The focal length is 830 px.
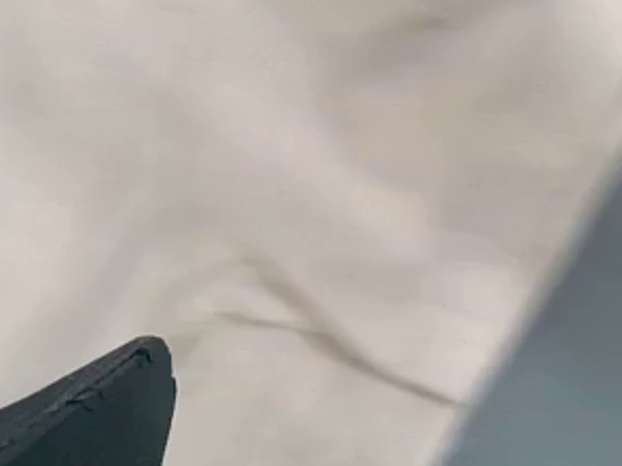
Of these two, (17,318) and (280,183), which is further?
(280,183)

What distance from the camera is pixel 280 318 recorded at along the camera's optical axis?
0.868ft

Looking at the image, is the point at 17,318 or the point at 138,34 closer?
the point at 17,318

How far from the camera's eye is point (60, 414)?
0.356ft

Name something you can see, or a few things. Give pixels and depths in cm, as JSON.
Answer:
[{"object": "shirt", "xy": [242, 56], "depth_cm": 28.2}]

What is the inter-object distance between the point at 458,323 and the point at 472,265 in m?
0.020

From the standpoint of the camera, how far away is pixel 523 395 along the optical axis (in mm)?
274

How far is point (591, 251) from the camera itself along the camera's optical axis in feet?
0.947

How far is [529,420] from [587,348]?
0.033 m

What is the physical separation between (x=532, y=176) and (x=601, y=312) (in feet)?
0.180

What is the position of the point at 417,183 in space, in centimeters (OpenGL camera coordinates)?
(3.6, 1.7, -27.7)

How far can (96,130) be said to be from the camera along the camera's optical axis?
0.270m

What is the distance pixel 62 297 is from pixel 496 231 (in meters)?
0.139

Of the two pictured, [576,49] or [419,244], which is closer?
[419,244]

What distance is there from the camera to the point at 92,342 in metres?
0.255

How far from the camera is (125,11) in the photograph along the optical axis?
27.9 centimetres

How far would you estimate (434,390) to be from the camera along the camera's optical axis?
0.264m

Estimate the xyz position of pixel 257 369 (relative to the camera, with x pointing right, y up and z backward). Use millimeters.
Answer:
(-16, -43, -261)
